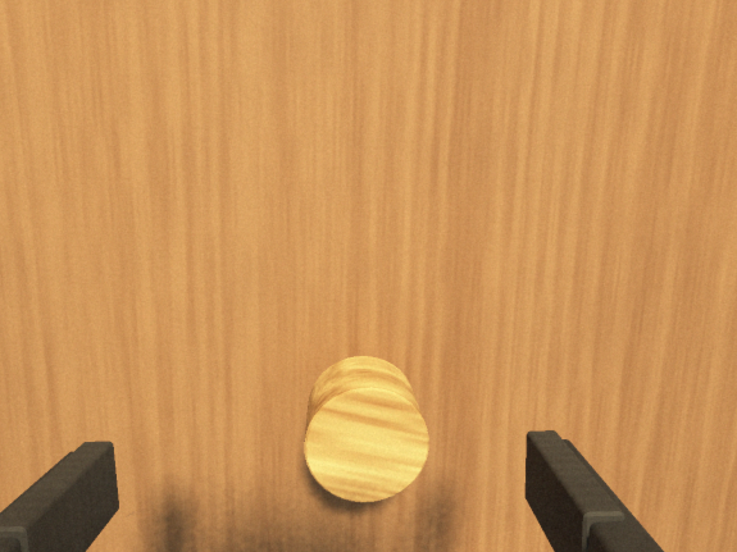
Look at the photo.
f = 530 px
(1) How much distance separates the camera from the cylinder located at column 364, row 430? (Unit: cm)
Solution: The camera is 17.1 centimeters from the cylinder located at column 364, row 430.
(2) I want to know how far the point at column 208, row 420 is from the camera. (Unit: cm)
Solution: The depth is 20.0 centimeters.
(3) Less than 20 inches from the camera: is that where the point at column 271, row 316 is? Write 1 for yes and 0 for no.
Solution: 1
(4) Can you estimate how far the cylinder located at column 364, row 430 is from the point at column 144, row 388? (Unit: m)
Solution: 0.085 meters
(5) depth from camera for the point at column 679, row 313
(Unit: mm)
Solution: Looks like 205 millimeters.
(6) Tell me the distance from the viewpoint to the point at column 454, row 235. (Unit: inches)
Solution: It's 7.6 inches away.
